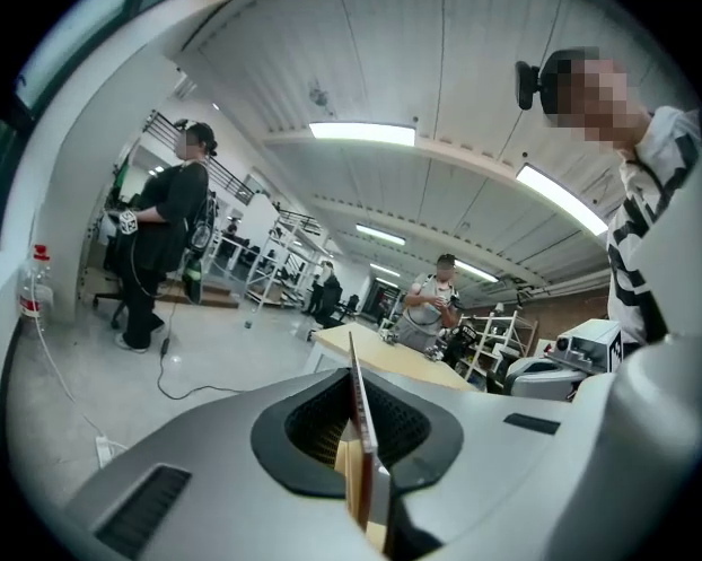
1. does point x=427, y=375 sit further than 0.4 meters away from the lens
yes
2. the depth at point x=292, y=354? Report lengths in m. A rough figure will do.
around 2.0 meters
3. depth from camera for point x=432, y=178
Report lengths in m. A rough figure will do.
around 2.0 meters
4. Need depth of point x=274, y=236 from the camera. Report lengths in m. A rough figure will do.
around 3.4 meters
